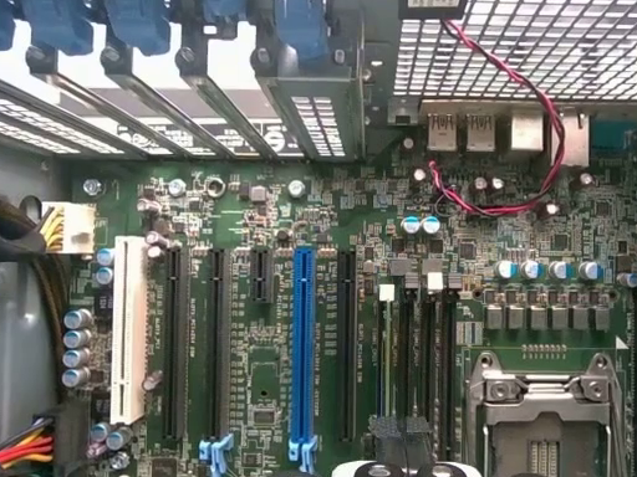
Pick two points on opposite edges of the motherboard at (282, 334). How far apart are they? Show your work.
Real span ~ 26.7 cm
Endpoints: (87, 348), (633, 311)
Span in the image = sqrt((633 - 87)**2 + (348 - 311)**2) = 547 px
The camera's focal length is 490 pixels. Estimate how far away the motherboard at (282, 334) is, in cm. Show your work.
Distance = focal length * real span / span in the image = 490 * 26.7 / 547 = 23.9 cm
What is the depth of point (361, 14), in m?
0.131
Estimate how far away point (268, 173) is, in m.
0.240
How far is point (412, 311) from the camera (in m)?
0.235
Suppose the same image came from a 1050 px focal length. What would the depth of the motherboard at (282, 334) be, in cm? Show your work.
Distance = focal length * real span / span in the image = 1050 * 26.7 / 547 = 51.3 cm
